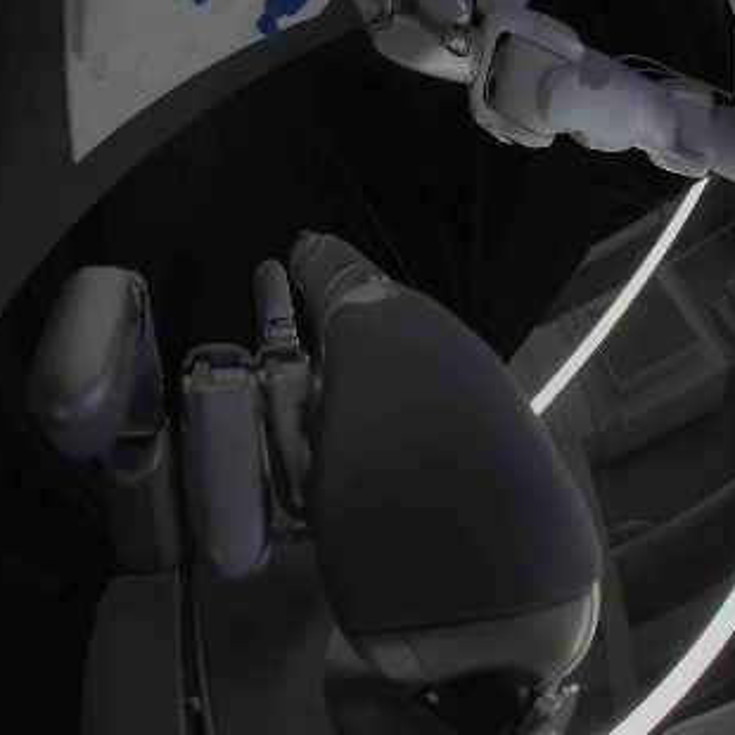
greater camera distance (the spot at (620, 363), the spot at (627, 302)) - The spot at (620, 363).
sensor-to-spot at (565, 326) distance - 2.21 meters.
the spot at (605, 451) depth value - 1.82 meters.
range the spot at (620, 363) to the spot at (560, 423) - 0.57 meters.
estimated depth of the spot at (601, 423) - 1.87 meters.
